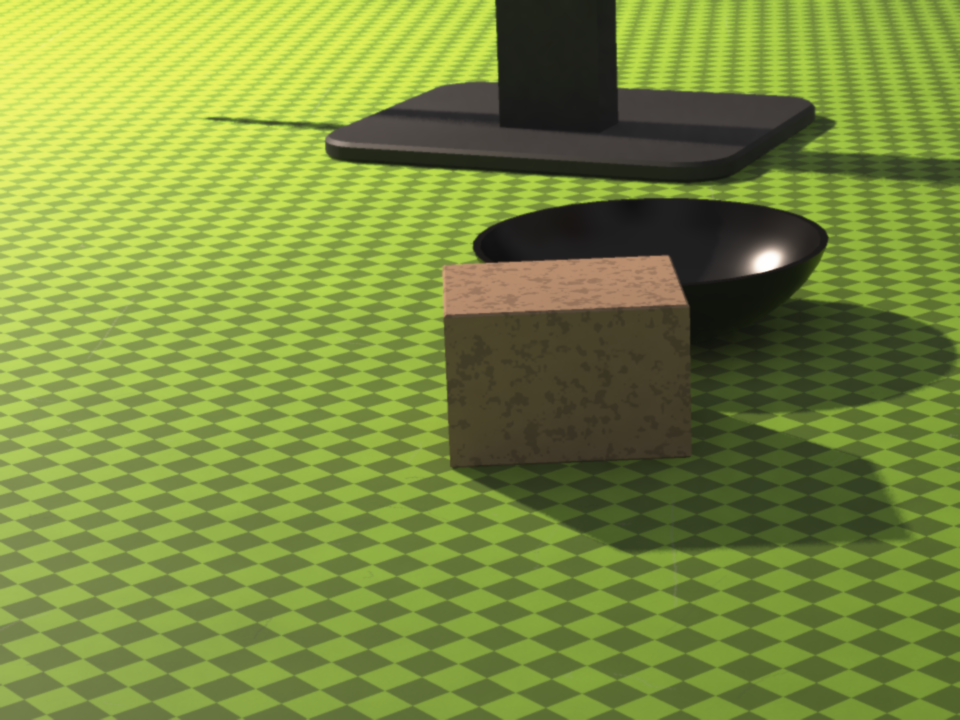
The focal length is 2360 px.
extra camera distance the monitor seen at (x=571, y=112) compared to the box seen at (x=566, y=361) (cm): 44.6
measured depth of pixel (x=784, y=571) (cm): 65.6
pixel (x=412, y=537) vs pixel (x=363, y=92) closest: pixel (x=412, y=537)
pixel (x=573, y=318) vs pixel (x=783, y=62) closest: pixel (x=573, y=318)
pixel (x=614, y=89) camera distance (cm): 119.2
